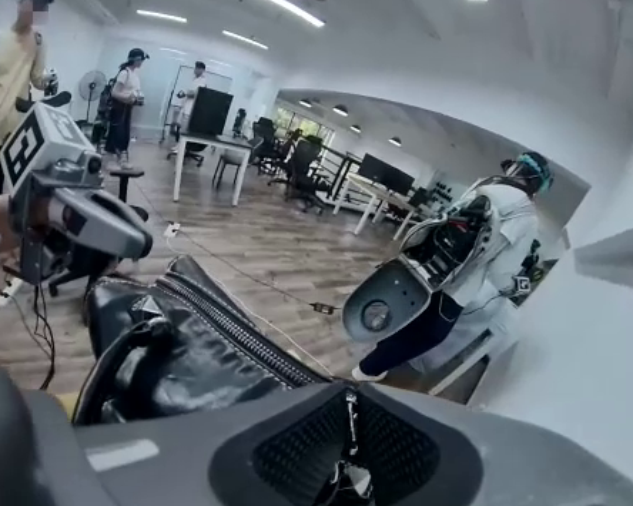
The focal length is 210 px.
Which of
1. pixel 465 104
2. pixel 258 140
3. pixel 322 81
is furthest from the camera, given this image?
pixel 322 81

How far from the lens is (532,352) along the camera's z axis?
33.75 inches

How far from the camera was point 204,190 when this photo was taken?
2.798m

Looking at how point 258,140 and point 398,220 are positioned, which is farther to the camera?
point 398,220

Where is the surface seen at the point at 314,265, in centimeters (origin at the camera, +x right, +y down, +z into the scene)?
(-2.4, 12.9, 220.8)

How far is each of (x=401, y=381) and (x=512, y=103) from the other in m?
3.061

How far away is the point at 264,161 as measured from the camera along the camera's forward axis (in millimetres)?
4548

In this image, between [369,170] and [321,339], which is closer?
[321,339]

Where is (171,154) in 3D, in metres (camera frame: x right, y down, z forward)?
(-2.698, -1.838, 3.586)

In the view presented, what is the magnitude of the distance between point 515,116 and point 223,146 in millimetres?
3151

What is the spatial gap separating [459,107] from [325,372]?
3.170 m

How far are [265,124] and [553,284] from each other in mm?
5295

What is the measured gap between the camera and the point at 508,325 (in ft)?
3.037

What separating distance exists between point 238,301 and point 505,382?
185.2cm

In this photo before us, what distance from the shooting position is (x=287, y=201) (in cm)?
352.2

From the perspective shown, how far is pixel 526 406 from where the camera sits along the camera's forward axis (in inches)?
18.58

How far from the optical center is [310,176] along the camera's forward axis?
3586 millimetres

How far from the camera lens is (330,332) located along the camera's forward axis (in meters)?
1.503

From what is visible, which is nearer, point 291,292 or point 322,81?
point 291,292

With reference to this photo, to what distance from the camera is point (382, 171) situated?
333.9cm

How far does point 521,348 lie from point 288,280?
204.5 centimetres

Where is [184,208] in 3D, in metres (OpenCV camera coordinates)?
(-1.449, -0.500, 2.244)

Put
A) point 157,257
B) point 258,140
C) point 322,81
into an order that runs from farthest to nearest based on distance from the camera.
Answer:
point 322,81
point 258,140
point 157,257
